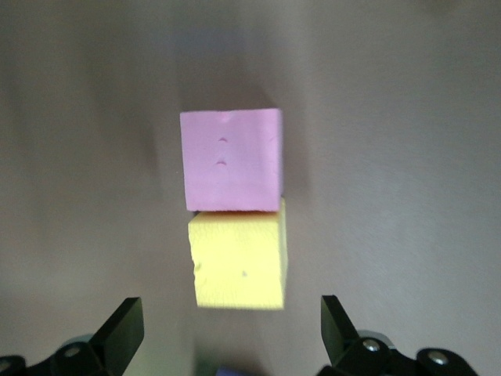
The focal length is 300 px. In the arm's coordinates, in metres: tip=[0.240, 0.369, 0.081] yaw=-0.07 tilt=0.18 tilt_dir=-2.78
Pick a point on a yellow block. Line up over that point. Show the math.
Yellow block: at (239, 247)
Where the gripper would land: (242, 274)
Error right in the picture ≈ -0.002 m
Error up in the picture ≈ 0.019 m
Picture right, in the arm's axes = (cos(yaw), sin(yaw)) = (cos(-0.07), sin(-0.07)) = (0.998, -0.070)
Picture up, in the arm's axes = (-sin(yaw), cos(yaw)) = (0.070, 0.998)
Move = error right · picture right + error up · picture up = -0.002 · (0.998, -0.070) + 0.019 · (0.070, 0.998) = (-0.001, 0.019) m
Goal = tip + move = (0.240, 0.369) + (-0.001, 0.019) = (0.239, 0.388) m
Length of the move = √((-0.001)² + 0.019²) = 0.019 m
Lined up already (within 0.02 m)? 0.019 < 0.02, so yes
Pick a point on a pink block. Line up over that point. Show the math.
Pink block: at (232, 148)
Where the gripper would land: (242, 274)
Error right in the picture ≈ -0.006 m
Error up in the picture ≈ 0.080 m
Picture right, in the arm's axes = (cos(yaw), sin(yaw)) = (cos(-0.07), sin(-0.07)) = (0.998, -0.070)
Picture up, in the arm's axes = (-sin(yaw), cos(yaw)) = (0.070, 0.998)
Move = error right · picture right + error up · picture up = -0.006 · (0.998, -0.070) + 0.080 · (0.070, 0.998) = (0.000, 0.080) m
Goal = tip + move = (0.240, 0.369) + (0.000, 0.080) = (0.240, 0.449) m
Length of the move = √(0.000² + 0.080²) = 0.080 m
Lined up already (within 0.02 m)? 0.080 ≥ 0.02, so no
